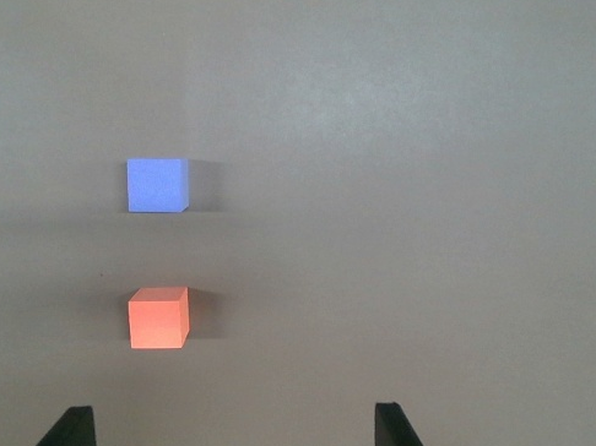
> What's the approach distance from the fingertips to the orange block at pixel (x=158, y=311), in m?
To be level with the orange block at pixel (x=158, y=311), the gripper must still advance 0.397 meters.
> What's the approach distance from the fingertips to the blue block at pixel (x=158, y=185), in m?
To be level with the blue block at pixel (x=158, y=185), the gripper must still advance 0.386 meters.
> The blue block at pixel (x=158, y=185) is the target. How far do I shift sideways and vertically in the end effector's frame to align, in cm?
To center the blue block at pixel (x=158, y=185) on the tool axis, the gripper moves 10.8 centimeters to the left and 7.7 centimeters up.
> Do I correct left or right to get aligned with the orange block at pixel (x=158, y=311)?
With respect to the fingers, the orange block at pixel (x=158, y=311) is located on the left.
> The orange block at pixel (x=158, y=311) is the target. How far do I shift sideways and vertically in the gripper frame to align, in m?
The in-plane displacement from the gripper axis to the orange block at pixel (x=158, y=311) amounts to 0.114 meters to the left and 0.073 meters down.
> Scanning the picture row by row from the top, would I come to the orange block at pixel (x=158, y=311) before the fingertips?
Yes.
